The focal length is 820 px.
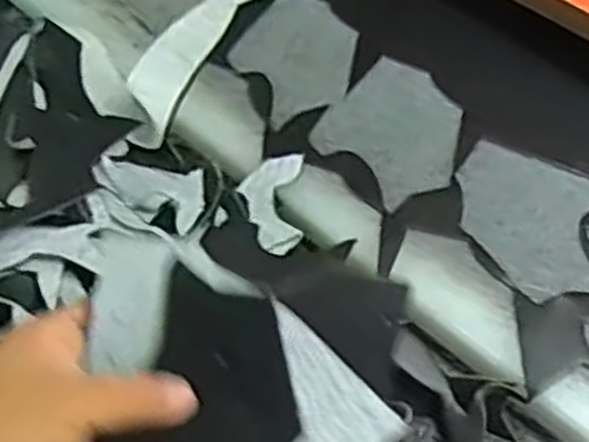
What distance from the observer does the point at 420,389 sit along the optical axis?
1.603ft

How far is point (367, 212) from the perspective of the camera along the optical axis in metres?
0.560

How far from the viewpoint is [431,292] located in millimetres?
521

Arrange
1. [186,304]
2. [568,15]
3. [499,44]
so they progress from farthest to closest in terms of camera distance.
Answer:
[499,44] → [568,15] → [186,304]

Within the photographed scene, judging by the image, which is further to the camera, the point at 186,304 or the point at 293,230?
the point at 293,230

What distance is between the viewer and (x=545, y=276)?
1.691 ft

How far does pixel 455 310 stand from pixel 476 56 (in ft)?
0.780

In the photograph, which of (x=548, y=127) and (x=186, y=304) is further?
(x=548, y=127)

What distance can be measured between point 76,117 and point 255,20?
15.8cm

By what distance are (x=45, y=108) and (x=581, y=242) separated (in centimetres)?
43.2

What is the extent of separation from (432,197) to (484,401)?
149mm

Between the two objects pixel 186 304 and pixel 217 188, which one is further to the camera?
pixel 217 188

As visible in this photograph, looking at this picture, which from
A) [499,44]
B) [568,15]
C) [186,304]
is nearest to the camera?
[186,304]

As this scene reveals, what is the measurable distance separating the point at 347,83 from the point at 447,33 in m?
0.097

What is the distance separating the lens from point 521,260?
1.726 feet

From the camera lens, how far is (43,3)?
0.949m

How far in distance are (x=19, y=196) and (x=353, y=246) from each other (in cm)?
23.4

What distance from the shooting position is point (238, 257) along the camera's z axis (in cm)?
57.8

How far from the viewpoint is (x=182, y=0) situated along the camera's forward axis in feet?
2.363

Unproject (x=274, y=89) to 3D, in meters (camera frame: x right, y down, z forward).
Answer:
(-0.014, -0.100, 0.640)

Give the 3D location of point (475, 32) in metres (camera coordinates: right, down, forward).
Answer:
(0.148, -0.155, 0.660)

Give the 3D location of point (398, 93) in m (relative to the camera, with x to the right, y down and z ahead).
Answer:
(0.080, -0.097, 0.625)

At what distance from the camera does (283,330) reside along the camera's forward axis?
1.329 feet
